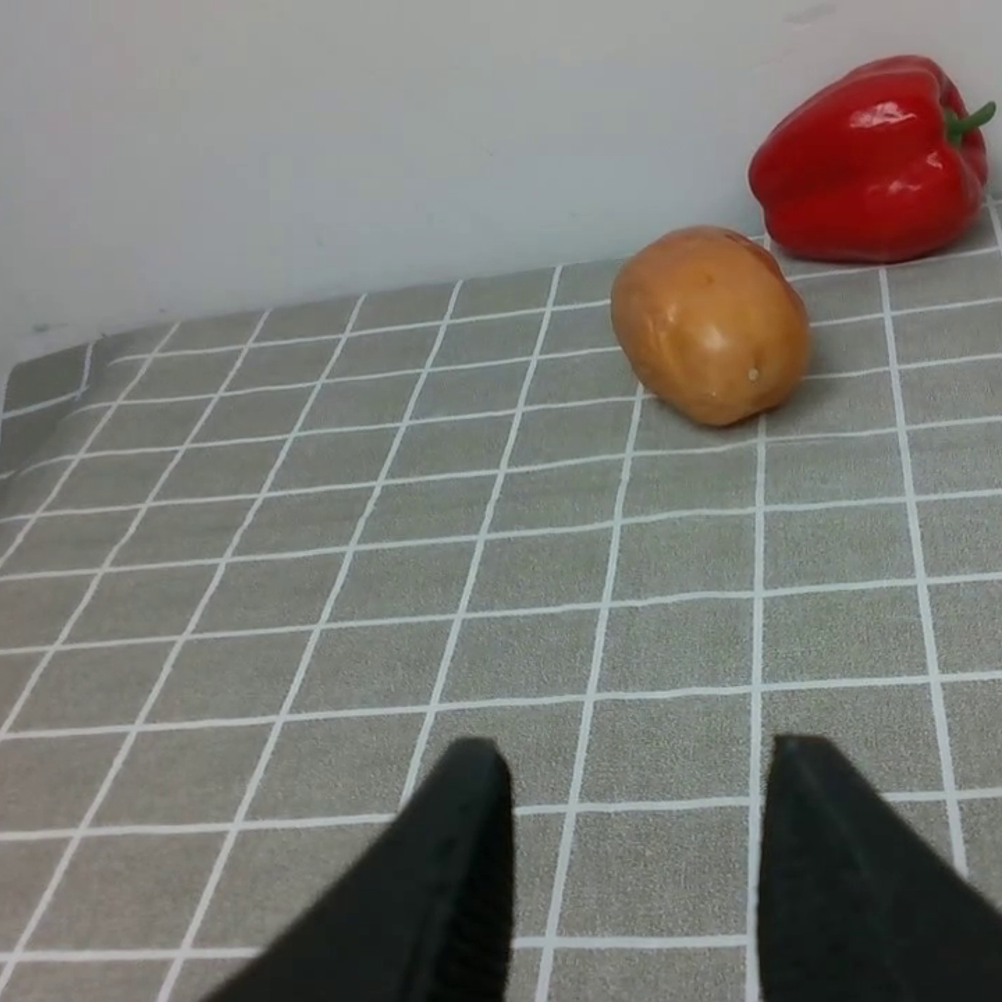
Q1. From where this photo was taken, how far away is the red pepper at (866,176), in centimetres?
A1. 47.5 cm

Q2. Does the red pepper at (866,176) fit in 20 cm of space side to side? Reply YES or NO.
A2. YES

